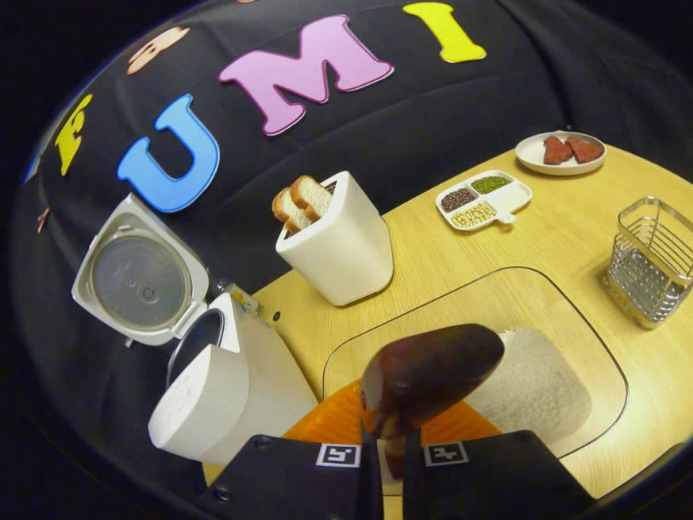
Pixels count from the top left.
Give me the range from the camera to the spot at pixel (564, 365). I need it in mm. Roughly is fine.
That's 155 millimeters.
What's the additional depth of the spot at pixel (258, 256) compared with the spot at pixel (424, 308)? I need it in mm. Roughly is fine.
385 millimeters.
Depth of the rice cooker at (229, 386) from the viewer? I need it in mm. Roughly is fine.
The depth is 191 millimeters.
Tell me the distance between the camera and the rice container at (538, 386). I need it in mm. Roughly is fine.
Roughly 157 millimeters from the viewpoint.
Estimate how far from the lens the spot at pixel (576, 295) is. I need it in mm. Roughly is fine.
Looks like 196 millimeters.
Between the spot at pixel (300, 358) and the spot at pixel (514, 313), which is nearer the lens?
The spot at pixel (514, 313).
